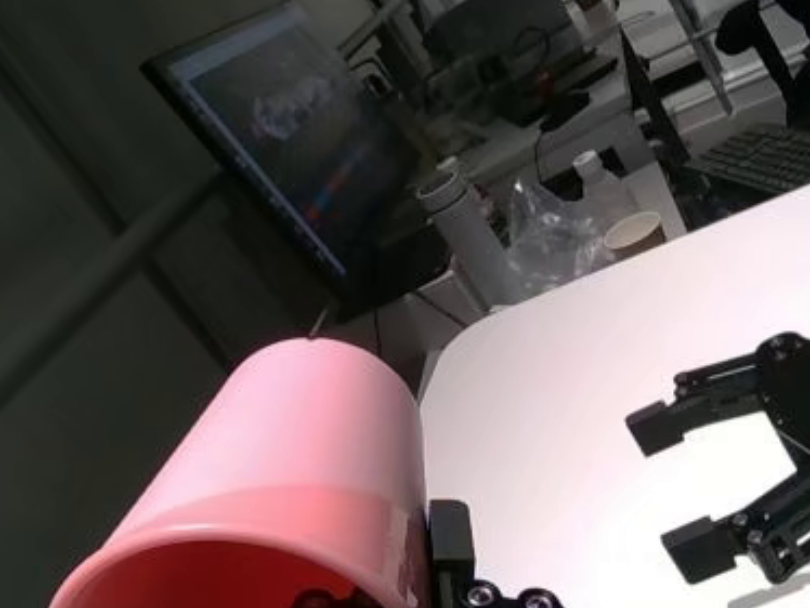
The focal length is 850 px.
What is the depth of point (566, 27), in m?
2.045
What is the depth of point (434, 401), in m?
0.761
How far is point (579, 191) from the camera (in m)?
1.501
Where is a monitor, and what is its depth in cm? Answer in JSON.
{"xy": [263, 91], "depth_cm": 121.2}
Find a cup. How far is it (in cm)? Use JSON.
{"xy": [633, 234], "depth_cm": 103.0}
